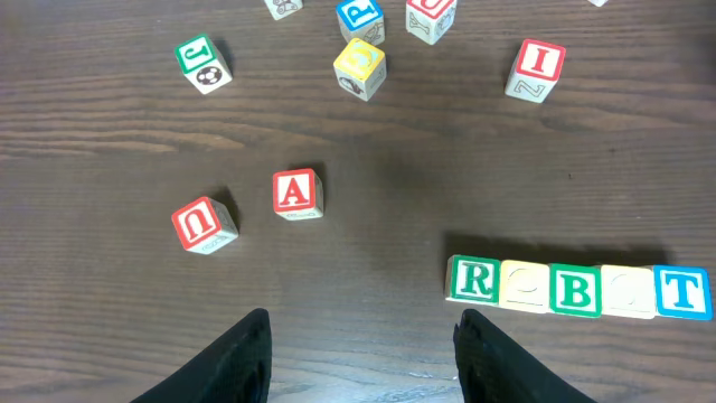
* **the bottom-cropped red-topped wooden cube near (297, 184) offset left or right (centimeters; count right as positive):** -4.5
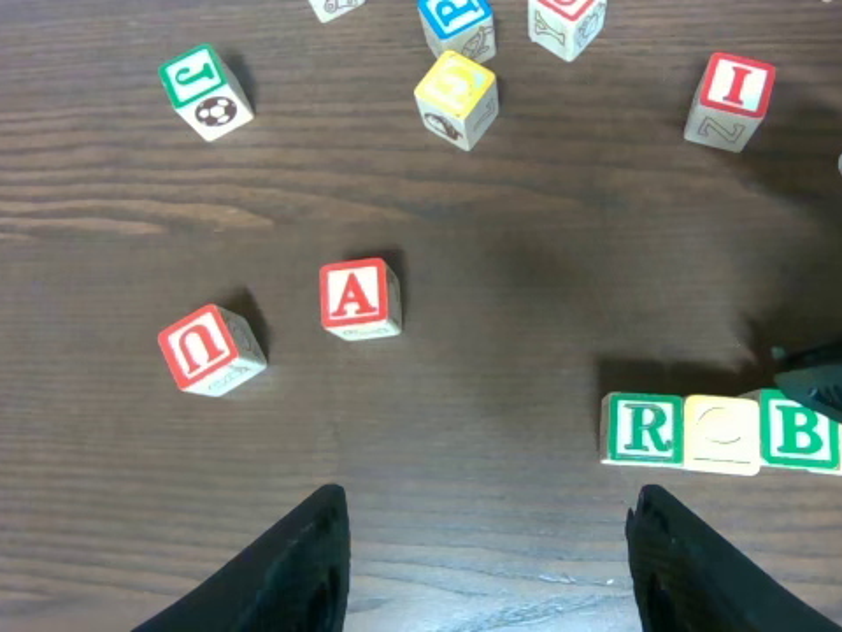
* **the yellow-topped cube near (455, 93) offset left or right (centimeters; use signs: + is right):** -1.4
